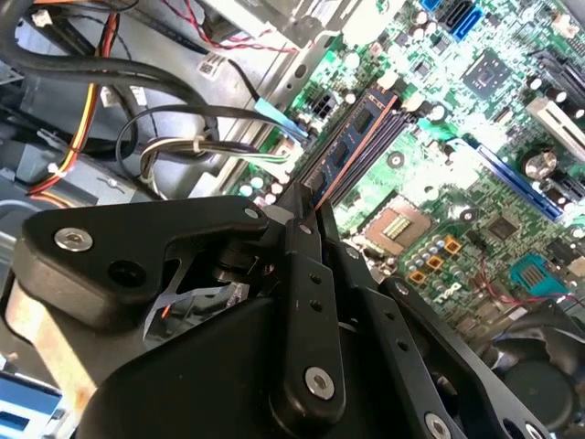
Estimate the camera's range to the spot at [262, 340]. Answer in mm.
About 75 mm.

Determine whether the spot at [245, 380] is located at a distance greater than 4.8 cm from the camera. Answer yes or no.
Yes.

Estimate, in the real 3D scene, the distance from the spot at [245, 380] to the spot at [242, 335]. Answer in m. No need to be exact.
It's about 0.01 m.

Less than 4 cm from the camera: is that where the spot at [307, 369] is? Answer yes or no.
No.

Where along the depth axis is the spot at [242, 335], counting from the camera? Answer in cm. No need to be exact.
7 cm.

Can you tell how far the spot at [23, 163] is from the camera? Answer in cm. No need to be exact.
Depth: 20 cm.

